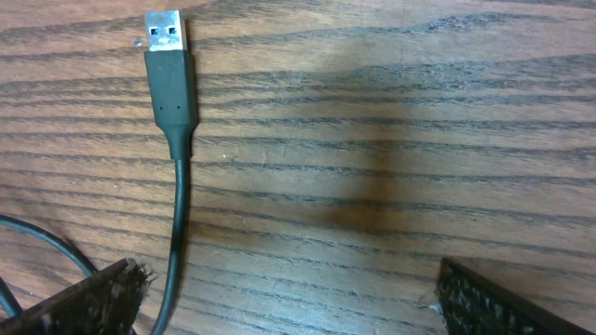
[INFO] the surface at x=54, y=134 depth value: 123 millimetres.
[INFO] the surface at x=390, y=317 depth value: 102 millimetres.
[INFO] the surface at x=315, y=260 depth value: 105 millimetres.
